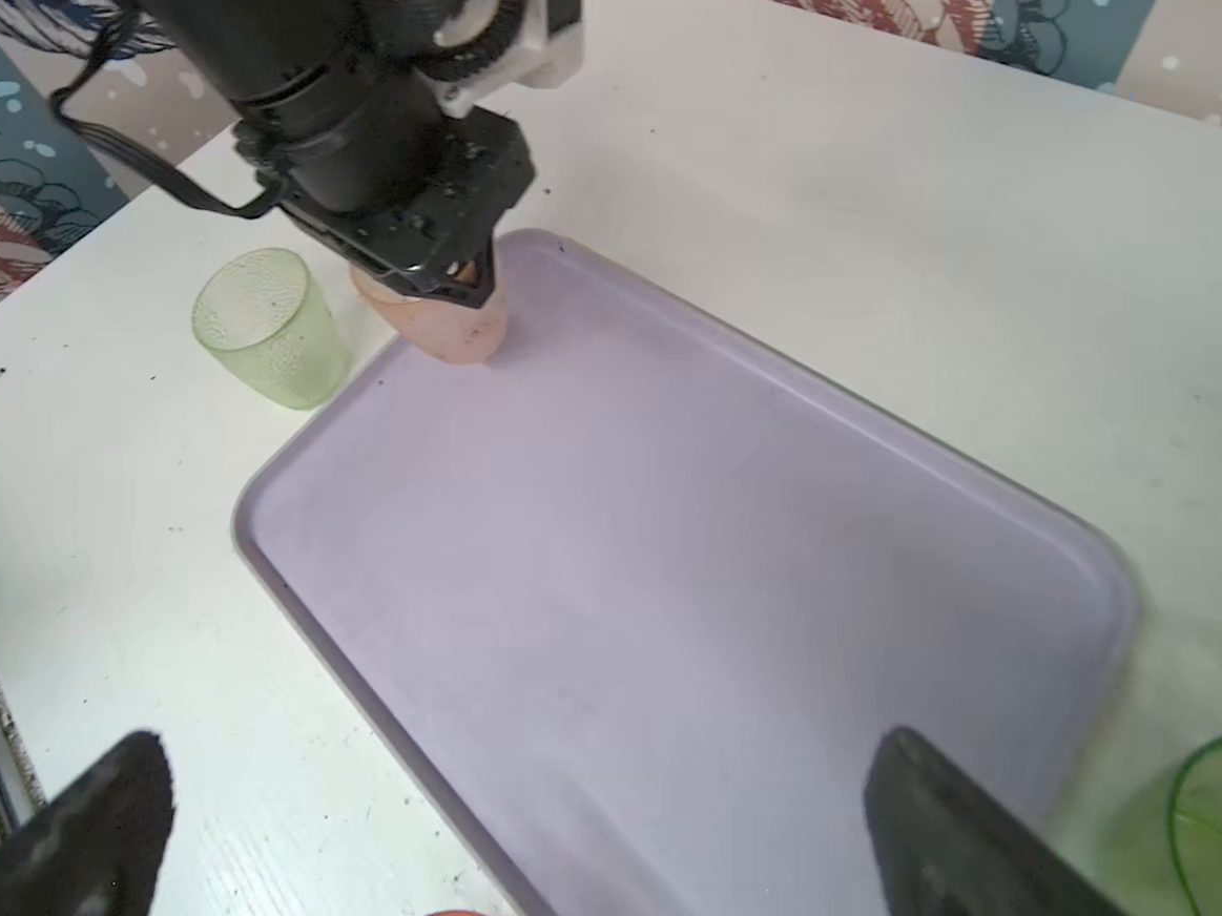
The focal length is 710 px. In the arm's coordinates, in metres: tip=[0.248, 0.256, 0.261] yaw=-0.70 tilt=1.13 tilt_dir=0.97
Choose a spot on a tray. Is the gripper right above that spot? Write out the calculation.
Tray: pixel (625, 564)
Spot straight below the gripper: (648, 879)
Error right in the picture ~ 0.003 m
Error up in the picture ~ 0.122 m
Picture right, in the arm's axes = (cos(yaw), sin(yaw)) = (cos(-0.70), sin(-0.70)) = (0.765, -0.644)
Picture up, in the arm's axes = (-sin(yaw), cos(yaw)) = (0.644, 0.765)
Move = error right * picture right + error up * picture up = 0.003 * (0.765, -0.644) + 0.122 * (0.644, 0.765) = (0.081, 0.091) m
Target = tip + move = (0.248, 0.256) + (0.081, 0.091) = (0.329, 0.347) m
Length of the move = sqrt(0.081**2 + 0.091**2) = 0.122 m
Lined up (within 0.02 m)? 0.122 >= 0.02, so no
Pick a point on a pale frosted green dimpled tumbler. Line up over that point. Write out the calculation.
Pale frosted green dimpled tumbler: pixel (289, 340)
Spot straight below the gripper: (648, 879)
Error right in the picture ~ -0.166 m
Error up in the picture ~ 0.233 m
Picture right, in the arm's axes = (cos(yaw), sin(yaw)) = (cos(-0.70), sin(-0.70)) = (0.765, -0.644)
Picture up, in the arm's axes = (-sin(yaw), cos(yaw)) = (0.644, 0.765)
Move = error right * picture right + error up * picture up = -0.166 * (0.765, -0.644) + 0.233 * (0.644, 0.765) = (0.023, 0.285) m
Target = tip + move = (0.248, 0.256) + (0.023, 0.285) = (0.271, 0.541) m
Length of the move = sqrt(0.023**2 + 0.285**2) = 0.286 m
Lined up already (within 0.02 m)? 0.286 >= 0.02, so no
